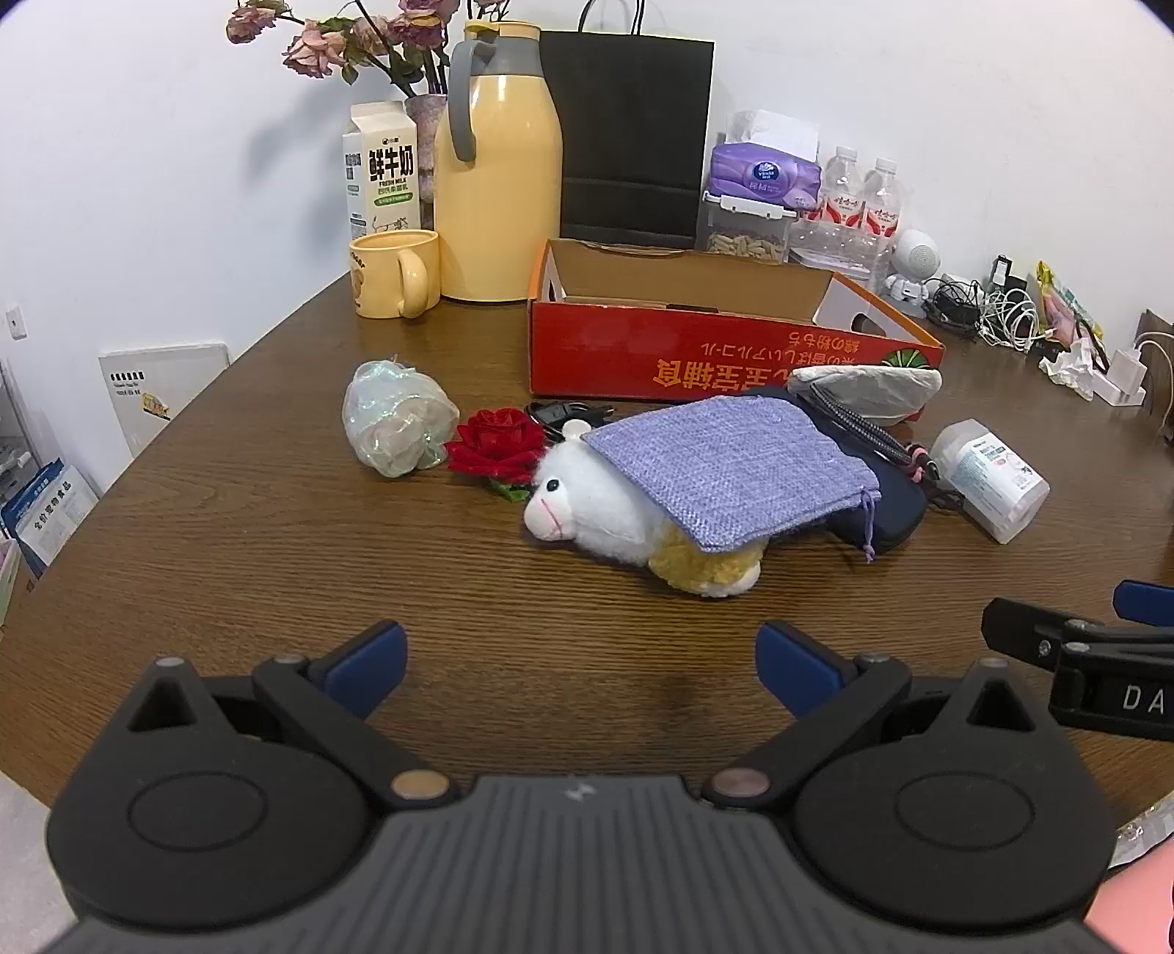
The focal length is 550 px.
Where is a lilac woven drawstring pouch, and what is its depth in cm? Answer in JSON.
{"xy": [739, 472], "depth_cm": 22.6}
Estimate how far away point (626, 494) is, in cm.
23.9
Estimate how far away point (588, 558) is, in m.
0.268
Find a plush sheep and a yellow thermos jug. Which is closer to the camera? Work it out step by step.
Plush sheep: pixel (585, 501), depth ≈ 24.5 cm
Yellow thermos jug: pixel (499, 137), depth ≈ 44.8 cm
Depths: 24.5 < 44.8
Closer: plush sheep
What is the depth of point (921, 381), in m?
0.321
